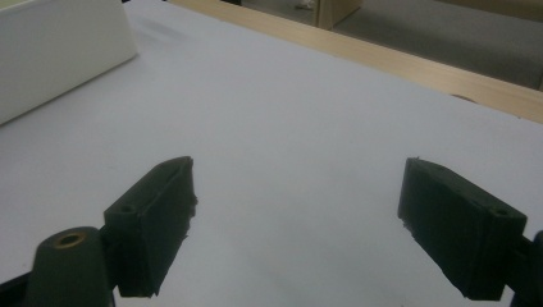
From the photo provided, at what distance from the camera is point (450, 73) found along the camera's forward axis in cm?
35.4

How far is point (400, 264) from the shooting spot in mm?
189

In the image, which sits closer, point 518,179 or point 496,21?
point 518,179

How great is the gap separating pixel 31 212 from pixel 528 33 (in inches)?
97.75

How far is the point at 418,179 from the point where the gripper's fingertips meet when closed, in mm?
45

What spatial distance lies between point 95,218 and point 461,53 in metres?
1.978

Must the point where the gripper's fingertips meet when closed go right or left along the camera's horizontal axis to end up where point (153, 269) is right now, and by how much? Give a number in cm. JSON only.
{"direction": "left", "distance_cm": 3.8}

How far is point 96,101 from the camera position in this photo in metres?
0.310

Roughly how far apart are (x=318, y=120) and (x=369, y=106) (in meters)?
0.059

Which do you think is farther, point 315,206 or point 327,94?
point 327,94

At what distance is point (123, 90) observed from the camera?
0.323 m

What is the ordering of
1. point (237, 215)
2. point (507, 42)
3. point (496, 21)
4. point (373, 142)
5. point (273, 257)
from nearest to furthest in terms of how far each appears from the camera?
point (273, 257) → point (237, 215) → point (373, 142) → point (507, 42) → point (496, 21)

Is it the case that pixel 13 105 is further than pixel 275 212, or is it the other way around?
pixel 13 105

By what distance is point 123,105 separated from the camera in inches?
11.99

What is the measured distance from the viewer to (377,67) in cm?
37.0

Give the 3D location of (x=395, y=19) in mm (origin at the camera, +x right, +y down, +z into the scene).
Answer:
(842, -906, 1876)

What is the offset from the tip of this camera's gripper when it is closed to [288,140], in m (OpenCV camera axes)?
(0.008, -0.019, 0.152)

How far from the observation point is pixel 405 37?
1.721 metres

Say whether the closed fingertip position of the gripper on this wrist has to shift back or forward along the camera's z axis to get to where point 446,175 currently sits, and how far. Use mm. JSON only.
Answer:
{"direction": "back", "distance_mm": 32}

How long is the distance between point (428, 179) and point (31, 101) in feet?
1.232

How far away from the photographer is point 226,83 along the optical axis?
1.064 feet

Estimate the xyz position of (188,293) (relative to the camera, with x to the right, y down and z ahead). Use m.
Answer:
(-0.053, 0.092, 0.180)

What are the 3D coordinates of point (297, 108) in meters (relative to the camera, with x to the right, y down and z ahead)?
(0.028, -0.047, 0.293)

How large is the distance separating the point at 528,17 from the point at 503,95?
1.337 m

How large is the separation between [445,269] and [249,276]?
0.137 metres

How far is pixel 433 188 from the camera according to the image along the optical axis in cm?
7.9

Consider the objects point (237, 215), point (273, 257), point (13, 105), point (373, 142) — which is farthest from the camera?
point (13, 105)
